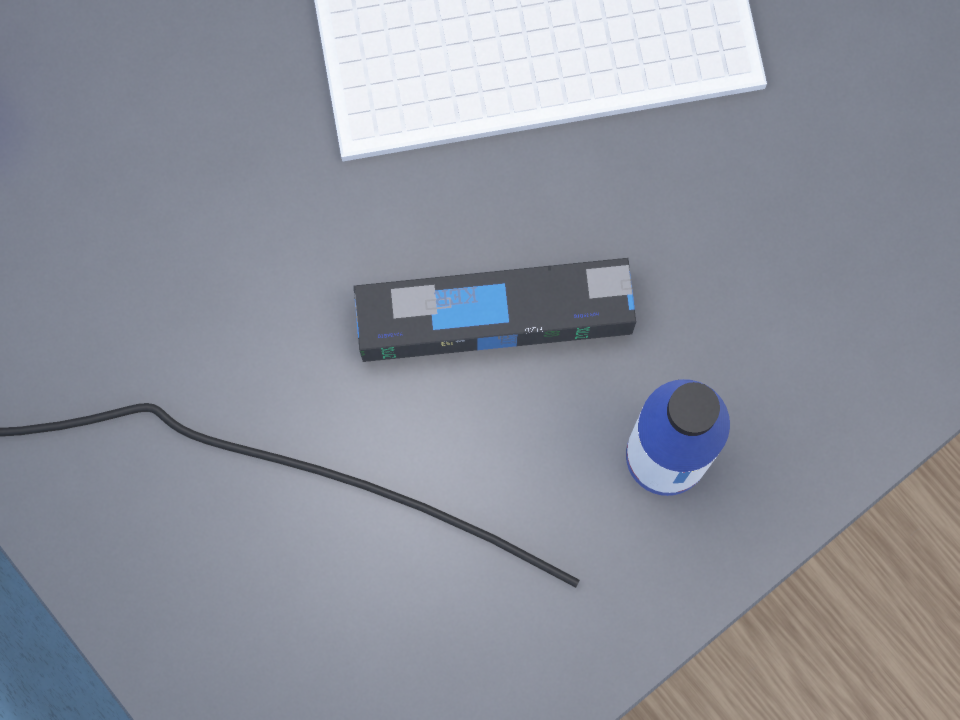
distance camera the box at pixel (x=494, y=309)
Measure in centimeters.

Approximately 128 cm

What's the 3D distance the keyboard at pixel (x=522, y=64) to the bottle at pixel (x=677, y=437) in centimeters?

Approximately 33 cm

I'm trying to figure out if the bottle at pixel (x=677, y=437) or the spot at pixel (x=553, y=92) is closer to the camera. Which?

The bottle at pixel (x=677, y=437)

